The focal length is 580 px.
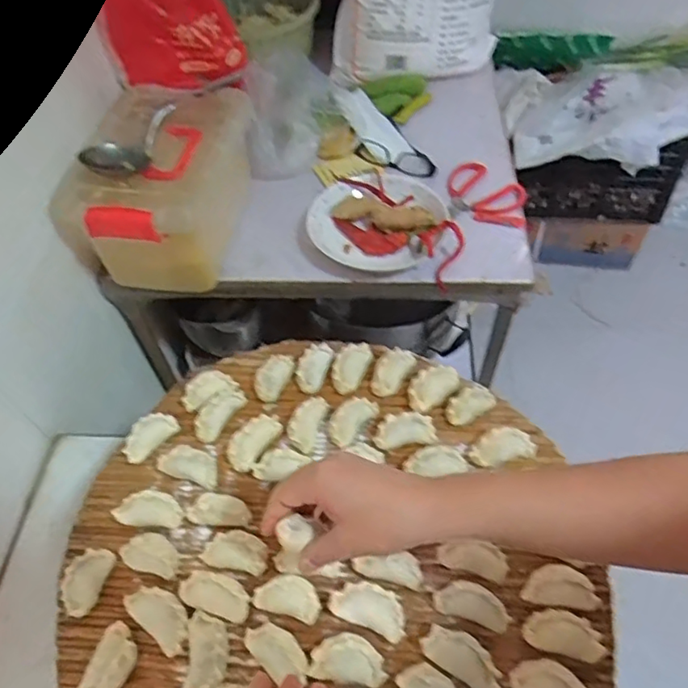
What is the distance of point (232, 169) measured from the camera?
821mm

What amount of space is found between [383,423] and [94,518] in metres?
0.28

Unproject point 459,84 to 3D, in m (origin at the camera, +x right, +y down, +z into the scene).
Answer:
(0.211, -0.475, 1.056)

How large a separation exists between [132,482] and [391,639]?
277 mm

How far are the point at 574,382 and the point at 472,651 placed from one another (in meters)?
1.70

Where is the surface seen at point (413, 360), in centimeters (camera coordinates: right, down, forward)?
(7.2, 1.7, 59.9)

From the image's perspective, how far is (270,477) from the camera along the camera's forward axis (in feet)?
1.76

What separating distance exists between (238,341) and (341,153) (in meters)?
0.37

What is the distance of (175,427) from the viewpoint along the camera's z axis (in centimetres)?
57.0

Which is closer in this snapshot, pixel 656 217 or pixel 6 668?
pixel 6 668

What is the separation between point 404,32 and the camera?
101.3cm

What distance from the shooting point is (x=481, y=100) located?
1.05 metres

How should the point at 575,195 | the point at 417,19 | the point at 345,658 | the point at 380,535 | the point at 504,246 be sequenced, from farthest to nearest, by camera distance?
the point at 575,195 > the point at 417,19 > the point at 504,246 > the point at 345,658 > the point at 380,535

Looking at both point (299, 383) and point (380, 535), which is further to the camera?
point (299, 383)

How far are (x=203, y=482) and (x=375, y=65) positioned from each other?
0.85 metres

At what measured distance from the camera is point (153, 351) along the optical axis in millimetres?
971

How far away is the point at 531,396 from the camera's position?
203.4cm

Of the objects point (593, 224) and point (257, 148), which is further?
point (593, 224)

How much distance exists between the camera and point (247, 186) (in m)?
0.86

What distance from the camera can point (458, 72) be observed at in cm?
107.5

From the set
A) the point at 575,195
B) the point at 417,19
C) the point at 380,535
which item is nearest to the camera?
the point at 380,535

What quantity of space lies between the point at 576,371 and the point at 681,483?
1722 mm

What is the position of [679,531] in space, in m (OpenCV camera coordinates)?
(0.201, 0.113, 0.346)
